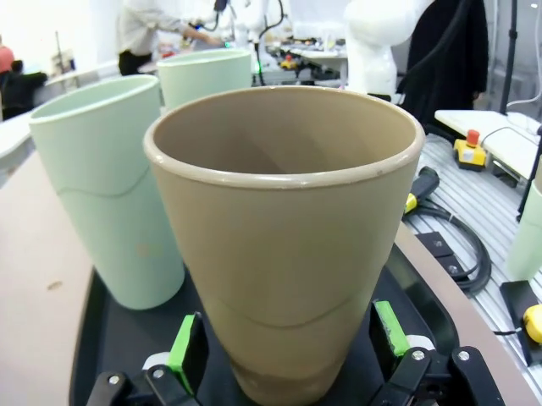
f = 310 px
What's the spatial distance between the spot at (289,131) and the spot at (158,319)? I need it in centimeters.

Estimated: 17.7 cm.

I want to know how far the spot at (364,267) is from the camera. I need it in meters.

I'd estimate 0.085 m.

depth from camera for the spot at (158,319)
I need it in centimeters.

About 21.5 cm.

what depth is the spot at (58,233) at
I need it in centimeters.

It's about 30.6 cm away.

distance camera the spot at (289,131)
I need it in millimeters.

The depth is 116 mm.

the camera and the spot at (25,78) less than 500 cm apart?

yes

